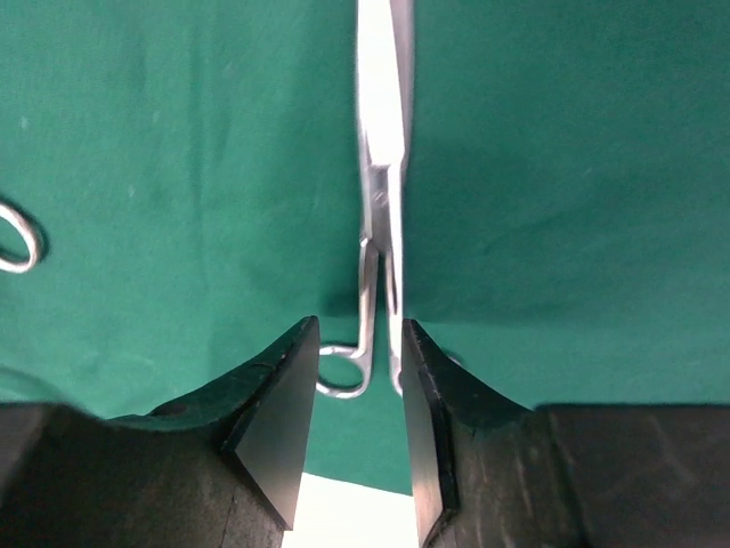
camera-to-spot at pixel x=75, y=176 distance: 13 centimetres
the spot at pixel x=516, y=185 z-depth: 12 centimetres
deeper of the spot at pixel x=687, y=386 and the spot at pixel x=343, y=184: the spot at pixel x=687, y=386
closest between the spot at pixel x=180, y=315 and the spot at pixel x=536, y=135: the spot at pixel x=536, y=135
Euclidean the spot at pixel x=343, y=184–the spot at pixel x=180, y=315: 9 centimetres
the spot at pixel x=404, y=18 camera depth: 9 centimetres
range the spot at pixel x=687, y=386 to the spot at pixel x=536, y=135: 12 centimetres
